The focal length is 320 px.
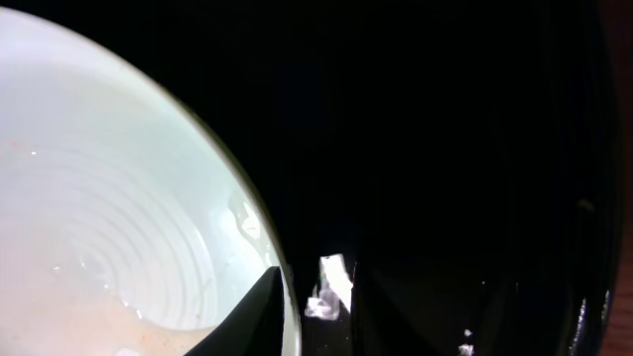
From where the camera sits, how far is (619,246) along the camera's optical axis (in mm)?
93

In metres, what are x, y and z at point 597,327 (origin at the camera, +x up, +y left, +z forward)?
(-0.048, -0.090, 0.101)

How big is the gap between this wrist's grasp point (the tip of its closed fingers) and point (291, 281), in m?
0.021

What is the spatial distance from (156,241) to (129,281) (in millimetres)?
24

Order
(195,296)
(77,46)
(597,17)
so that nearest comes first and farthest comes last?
(597,17) < (77,46) < (195,296)

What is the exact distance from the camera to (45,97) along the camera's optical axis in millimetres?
108

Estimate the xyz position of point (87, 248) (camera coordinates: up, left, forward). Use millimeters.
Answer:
(-28, 89, 125)

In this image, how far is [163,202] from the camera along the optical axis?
4.49 inches

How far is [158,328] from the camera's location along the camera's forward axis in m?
0.130

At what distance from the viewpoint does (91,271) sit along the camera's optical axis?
0.128 meters

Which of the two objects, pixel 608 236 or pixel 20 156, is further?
pixel 20 156

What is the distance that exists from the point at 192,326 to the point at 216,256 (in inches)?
1.39

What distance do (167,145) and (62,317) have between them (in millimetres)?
92

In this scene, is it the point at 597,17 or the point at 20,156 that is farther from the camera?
the point at 20,156

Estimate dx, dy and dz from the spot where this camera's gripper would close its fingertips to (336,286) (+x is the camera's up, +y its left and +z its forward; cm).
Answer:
(-0.3, -0.8, 1.7)

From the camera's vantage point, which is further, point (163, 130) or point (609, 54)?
point (163, 130)

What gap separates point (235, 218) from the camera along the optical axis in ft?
0.362

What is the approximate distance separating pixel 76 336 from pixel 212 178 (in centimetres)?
9.7

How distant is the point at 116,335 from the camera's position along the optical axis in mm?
132

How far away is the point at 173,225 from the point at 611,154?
0.450 feet

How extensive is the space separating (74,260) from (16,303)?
3.5 cm

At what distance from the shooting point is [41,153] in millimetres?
115

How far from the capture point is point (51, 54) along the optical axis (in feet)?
0.339

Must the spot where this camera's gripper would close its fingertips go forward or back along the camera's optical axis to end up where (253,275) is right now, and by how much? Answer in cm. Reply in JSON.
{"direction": "forward", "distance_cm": 2.0}

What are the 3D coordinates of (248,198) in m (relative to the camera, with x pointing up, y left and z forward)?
(-0.007, 0.022, 0.107)

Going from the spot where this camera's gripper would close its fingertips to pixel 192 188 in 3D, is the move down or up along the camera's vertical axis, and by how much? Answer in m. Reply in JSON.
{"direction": "up", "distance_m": 0.031}

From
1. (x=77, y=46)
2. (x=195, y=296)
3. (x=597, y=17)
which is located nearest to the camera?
(x=597, y=17)
